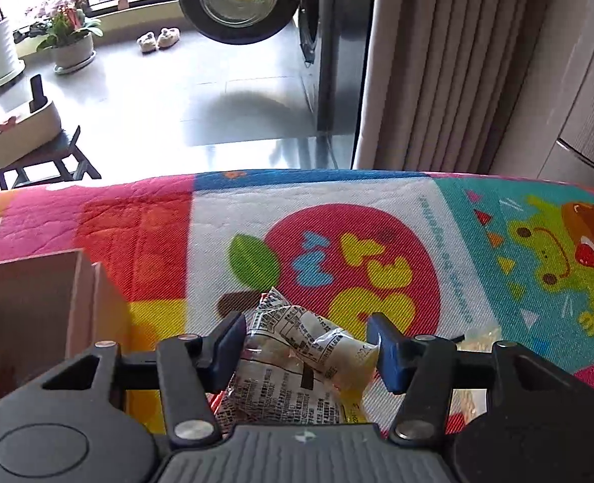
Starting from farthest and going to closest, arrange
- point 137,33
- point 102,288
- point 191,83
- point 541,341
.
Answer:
point 137,33, point 191,83, point 541,341, point 102,288

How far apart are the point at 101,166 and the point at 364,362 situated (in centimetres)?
129.8

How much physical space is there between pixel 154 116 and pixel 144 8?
43.42 inches

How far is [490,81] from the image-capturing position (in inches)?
23.34

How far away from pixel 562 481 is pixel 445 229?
0.25m

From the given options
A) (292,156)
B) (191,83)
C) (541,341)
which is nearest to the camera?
(541,341)

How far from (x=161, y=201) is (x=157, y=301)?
91mm

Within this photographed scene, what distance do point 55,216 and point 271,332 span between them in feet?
0.84

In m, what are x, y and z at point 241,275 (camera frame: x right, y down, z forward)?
(-0.036, 0.022, 0.246)

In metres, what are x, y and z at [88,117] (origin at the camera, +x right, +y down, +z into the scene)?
(-0.895, -0.524, 1.368)

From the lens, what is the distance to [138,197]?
0.29 m

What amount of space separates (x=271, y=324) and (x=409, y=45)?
588mm

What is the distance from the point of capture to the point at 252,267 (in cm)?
24.9

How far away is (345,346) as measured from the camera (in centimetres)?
12.4

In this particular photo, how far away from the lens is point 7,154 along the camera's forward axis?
2.476 ft

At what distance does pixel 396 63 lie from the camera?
1.901 feet

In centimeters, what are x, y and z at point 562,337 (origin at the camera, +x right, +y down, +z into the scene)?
(18.6, 6.9, 21.1)

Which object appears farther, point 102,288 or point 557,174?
point 557,174

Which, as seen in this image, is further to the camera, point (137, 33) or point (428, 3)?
point (137, 33)

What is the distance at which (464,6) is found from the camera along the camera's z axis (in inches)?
19.08

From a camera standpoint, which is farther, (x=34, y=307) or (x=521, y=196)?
(x=521, y=196)

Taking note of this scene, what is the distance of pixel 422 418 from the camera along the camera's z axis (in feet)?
0.20

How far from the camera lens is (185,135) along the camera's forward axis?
1262 millimetres
